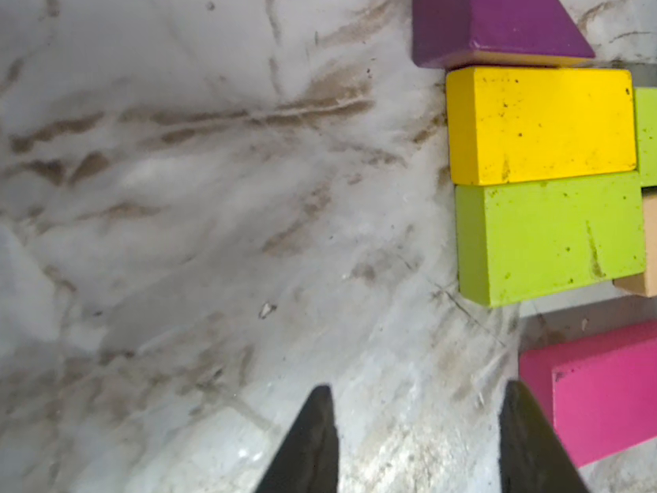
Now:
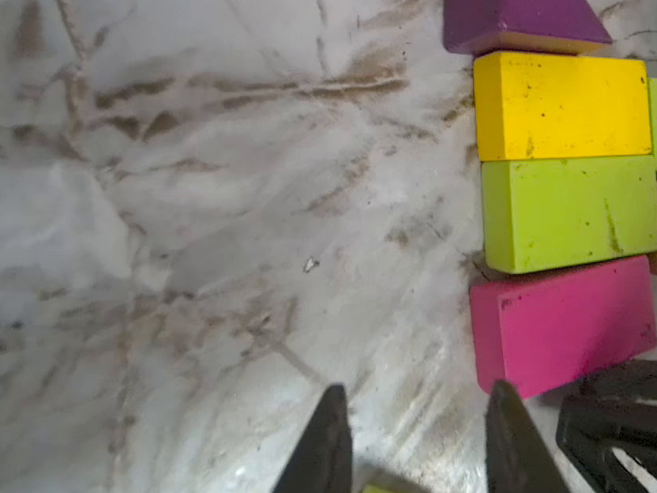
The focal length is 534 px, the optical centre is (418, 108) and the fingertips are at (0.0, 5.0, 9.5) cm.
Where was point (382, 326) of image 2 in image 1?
[348, 369]
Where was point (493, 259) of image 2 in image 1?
[468, 291]
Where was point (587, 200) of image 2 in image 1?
[567, 224]
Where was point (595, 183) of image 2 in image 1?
[577, 205]
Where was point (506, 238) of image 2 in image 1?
[481, 270]
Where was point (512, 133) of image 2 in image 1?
[486, 157]
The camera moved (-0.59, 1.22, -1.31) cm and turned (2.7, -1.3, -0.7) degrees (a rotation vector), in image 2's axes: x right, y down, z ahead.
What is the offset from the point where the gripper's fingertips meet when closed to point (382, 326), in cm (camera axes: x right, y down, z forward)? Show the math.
Same point in image 1: (348, 369)
Lens distortion: small
Without the rotation = (348, 369) rotated by (-2.7, 1.3, 0.7) degrees = (355, 399)
Shift in y = 399 − 326 = 73 px
Pixels from centre = 399 − 108 = 291 px
Depth = (focal length × move down − pixels from centre × move ahead) ÷ shift = (534 × 1.22 − 291 × (-1.31)) ÷ 73 = (651.48 − (-381.21)) ÷ 73 = 1032.69 ÷ 73 = 14.1 cm
Right of the camera ≈ -1.0 cm
Down from the camera ≈ 5.4 cm
From the fingertips = (right, down, depth) − fingertips = (-1.0, 5.4, 14.1) − (0.0, 5.0, 9.5) = (-1.0, 0.4, 4.6) cm
Between the fingers? no
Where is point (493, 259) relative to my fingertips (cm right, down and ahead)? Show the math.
Same point in image 1: (468, 291)
Lens distortion: small
Without the rotation = (468, 291) rotated by (-2.7, 1.3, 0.7) degrees = (479, 321)
Shift in y = 321 − 259 = 62 px
Pixels from centre = 321 − 108 = 213 px
Depth = (focal length × move down − pixels from centre × move ahead) ÷ shift = (534 × 1.22 − 213 × (-1.31)) ÷ 62 = (651.48 − (-279.03)) ÷ 62 = 930.51 ÷ 62 = 15.0 cm
Right of the camera ≈ 2.1 cm
Down from the camera ≈ 4.0 cm
From the fingertips = (right, down, depth) − fingertips = (2.1, 4.0, 15.0) − (0.0, 5.0, 9.5) = (2.1, -1.0, 5.5) cm
Between the fingers? no
